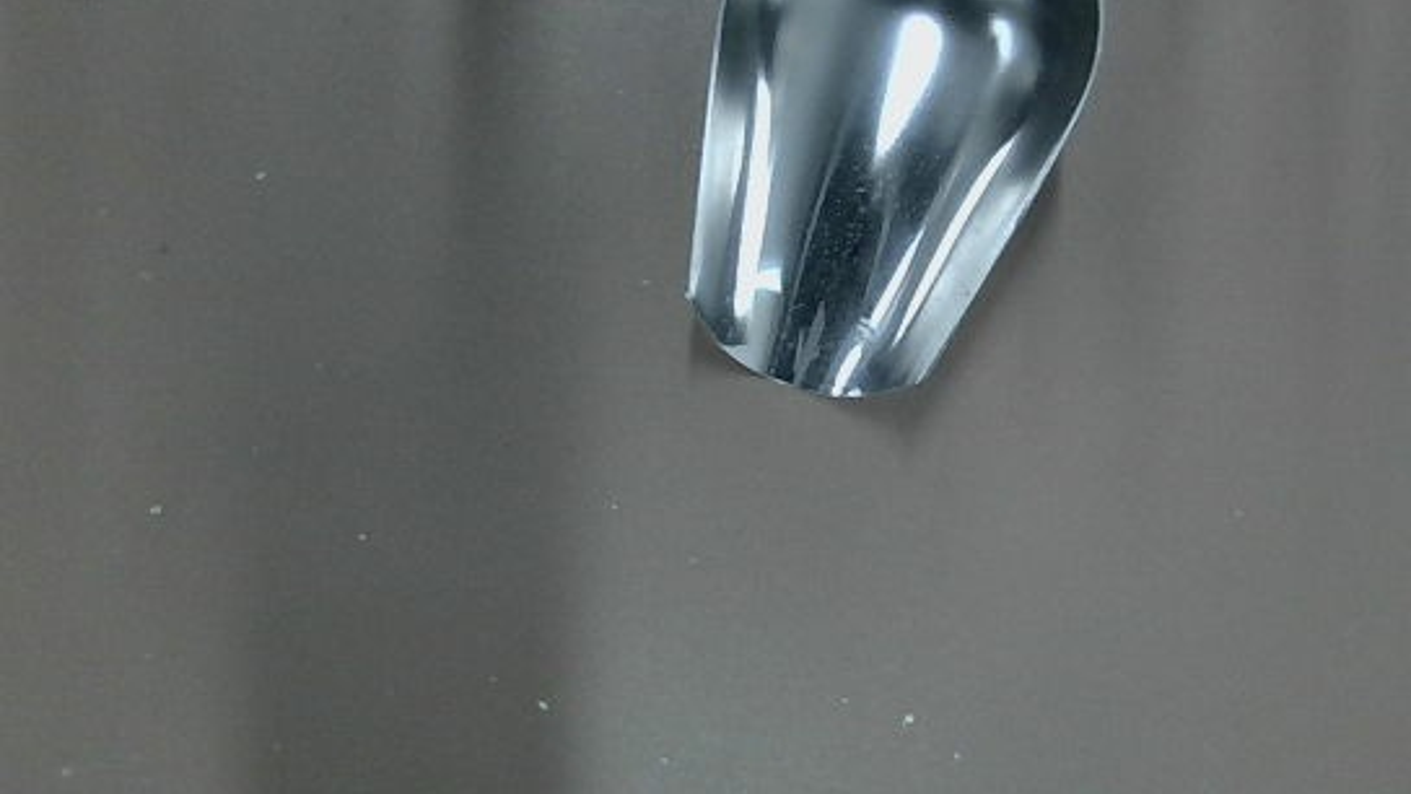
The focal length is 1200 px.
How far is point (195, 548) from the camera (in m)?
0.330
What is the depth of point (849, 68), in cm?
32.2
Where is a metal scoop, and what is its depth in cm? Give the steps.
Position in the image: (909, 42)
Endpoints: (718, 54), (1073, 113)
Size in pixels = sqrt((1073 - 718)**2 + (113 - 54)**2) = 360 px
Actual size ~ 9.5 cm
Depth = focal length * actual size / size in pixels = 1200 * 9.5 / 360 = 31.7 cm
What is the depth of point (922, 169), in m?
0.322
